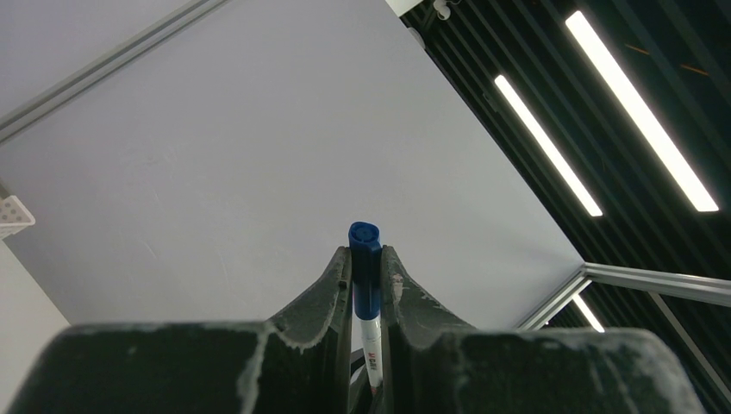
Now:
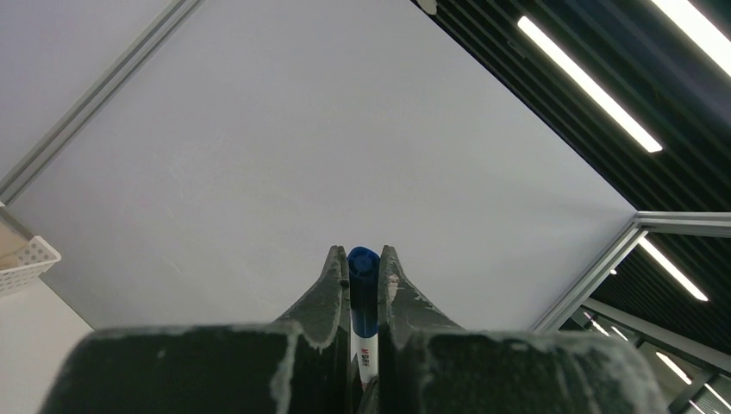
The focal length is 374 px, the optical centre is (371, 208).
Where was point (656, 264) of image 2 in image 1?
[584, 318]
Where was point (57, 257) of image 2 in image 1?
[31, 221]
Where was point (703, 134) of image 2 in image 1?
[636, 207]
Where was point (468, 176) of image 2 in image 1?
[447, 209]
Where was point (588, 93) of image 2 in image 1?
[547, 154]
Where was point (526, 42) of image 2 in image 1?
[498, 97]
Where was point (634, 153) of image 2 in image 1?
[579, 214]
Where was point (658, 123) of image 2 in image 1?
[602, 192]
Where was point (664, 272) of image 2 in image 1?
[590, 326]
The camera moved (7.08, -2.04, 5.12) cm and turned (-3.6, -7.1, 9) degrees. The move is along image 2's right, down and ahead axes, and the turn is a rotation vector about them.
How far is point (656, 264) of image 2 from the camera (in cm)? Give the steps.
Same point in image 1: (584, 318)
Lens distortion: small
Without the rotation = (584, 318) rotated by (3.6, 7.1, -9) degrees = (661, 261)
Disparity in x = 661 − 656 = 5 px, too small to triangulate
Depth by eye ≈ 302.6 cm
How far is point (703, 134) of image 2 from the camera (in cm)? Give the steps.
Same point in image 1: (636, 207)
Lens distortion: small
Without the rotation = (636, 207) rotated by (3.6, 7.1, -9) degrees = (709, 132)
Disparity in x = 709 − 703 = 6 px, too small to triangulate
Depth by eye ≈ 178.6 cm
